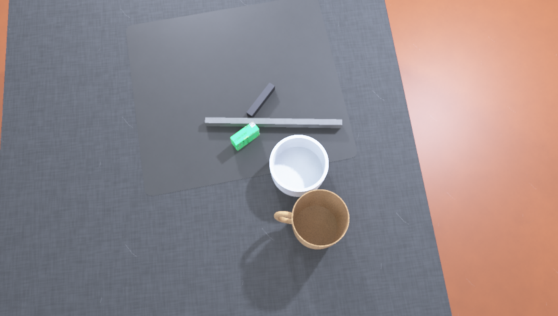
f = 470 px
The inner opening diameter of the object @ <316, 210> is 10 cm.
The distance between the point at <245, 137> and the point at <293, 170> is 11 cm.
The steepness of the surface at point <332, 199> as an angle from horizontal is 88 degrees.
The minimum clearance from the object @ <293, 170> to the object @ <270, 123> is 4 cm.
